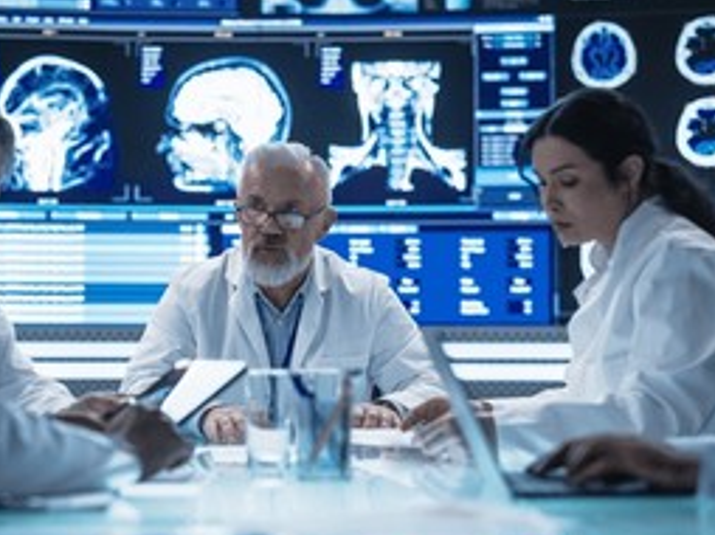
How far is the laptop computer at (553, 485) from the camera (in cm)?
140.7
